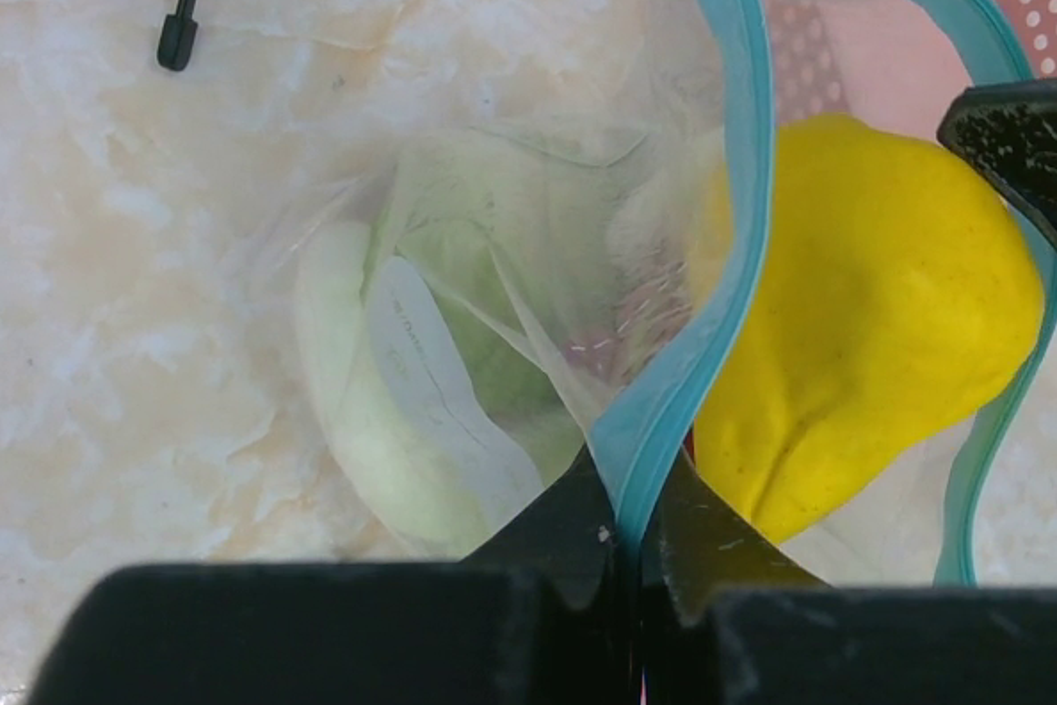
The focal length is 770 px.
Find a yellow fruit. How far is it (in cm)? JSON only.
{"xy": [892, 323], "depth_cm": 13.9}
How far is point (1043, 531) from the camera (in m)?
0.43
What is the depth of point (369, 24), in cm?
35.1
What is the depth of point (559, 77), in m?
0.38
